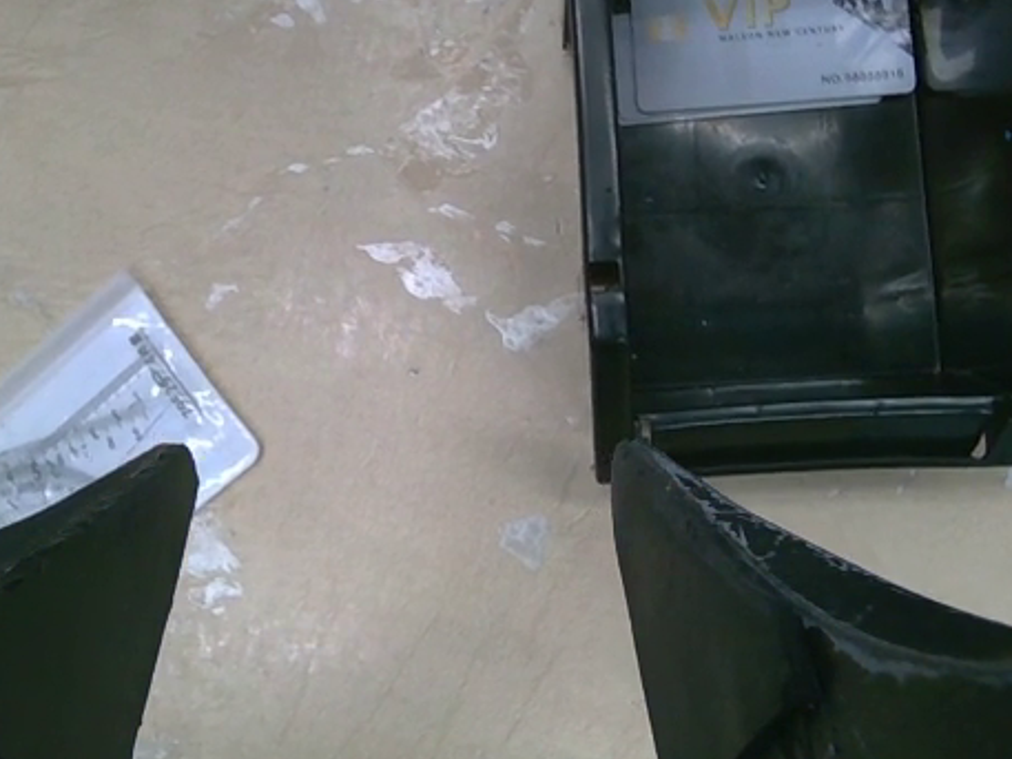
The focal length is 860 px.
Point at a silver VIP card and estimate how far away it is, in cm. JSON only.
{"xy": [769, 23], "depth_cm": 27.3}
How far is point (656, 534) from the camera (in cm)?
11.8
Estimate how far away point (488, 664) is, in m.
0.282
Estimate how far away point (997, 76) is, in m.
0.223
